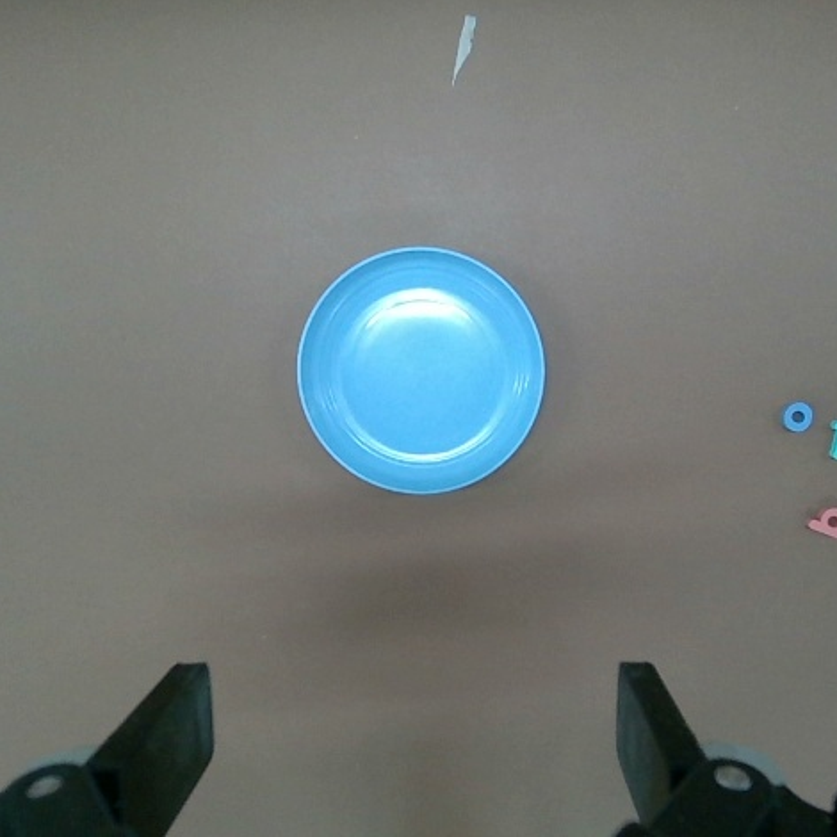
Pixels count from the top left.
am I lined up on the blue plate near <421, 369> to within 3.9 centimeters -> Nope
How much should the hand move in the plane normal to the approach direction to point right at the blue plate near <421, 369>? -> Left 2.2 centimeters, then up 6.6 centimeters
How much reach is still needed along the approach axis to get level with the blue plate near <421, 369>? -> ~41.5 centimeters
